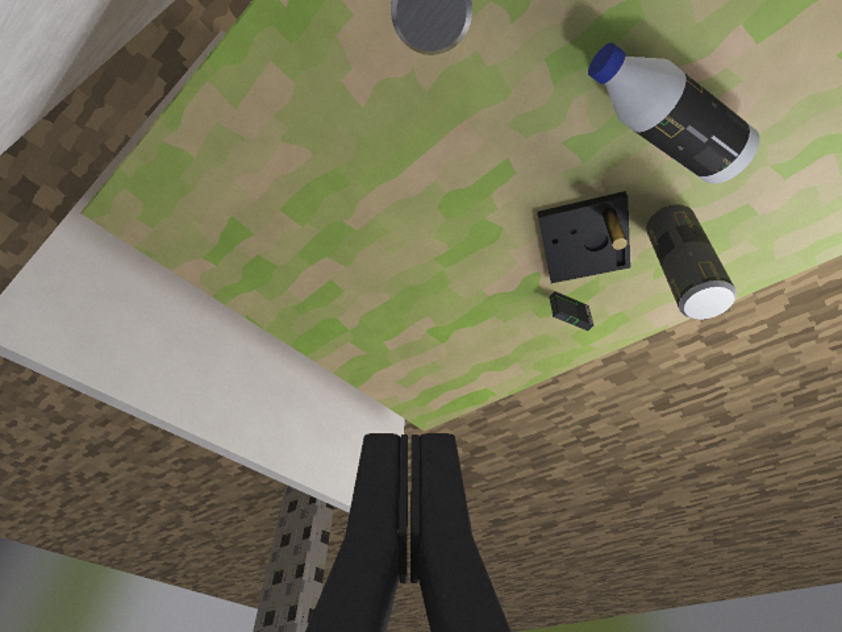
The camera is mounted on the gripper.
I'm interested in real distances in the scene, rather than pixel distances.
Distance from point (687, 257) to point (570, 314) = 17 cm
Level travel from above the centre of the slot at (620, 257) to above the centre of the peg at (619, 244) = 7 cm
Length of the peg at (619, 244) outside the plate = 5 cm
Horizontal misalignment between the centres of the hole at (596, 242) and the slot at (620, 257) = 4 cm
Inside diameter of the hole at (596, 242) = 3 cm
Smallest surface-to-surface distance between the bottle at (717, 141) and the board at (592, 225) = 6 cm
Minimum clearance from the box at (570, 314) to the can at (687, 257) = 13 cm
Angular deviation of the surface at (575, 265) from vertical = 90°
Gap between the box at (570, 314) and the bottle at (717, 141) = 22 cm
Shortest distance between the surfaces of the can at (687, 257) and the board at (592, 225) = 2 cm
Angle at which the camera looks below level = 43°
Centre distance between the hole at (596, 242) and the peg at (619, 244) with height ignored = 4 cm
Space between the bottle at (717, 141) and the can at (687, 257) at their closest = 5 cm
